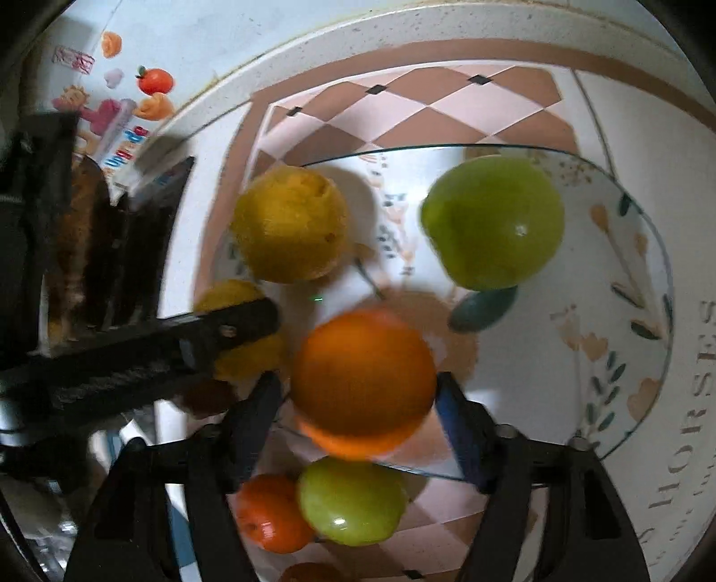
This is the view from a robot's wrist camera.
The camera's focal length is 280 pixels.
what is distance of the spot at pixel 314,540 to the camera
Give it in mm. 153
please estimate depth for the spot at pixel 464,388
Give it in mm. 121
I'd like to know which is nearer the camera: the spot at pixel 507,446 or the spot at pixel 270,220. spot at pixel 507,446
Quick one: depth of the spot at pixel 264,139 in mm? 216
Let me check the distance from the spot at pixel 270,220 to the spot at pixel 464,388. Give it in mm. 117
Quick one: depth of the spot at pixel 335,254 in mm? 128
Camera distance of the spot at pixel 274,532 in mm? 118
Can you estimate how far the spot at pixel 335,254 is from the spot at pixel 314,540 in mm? 208
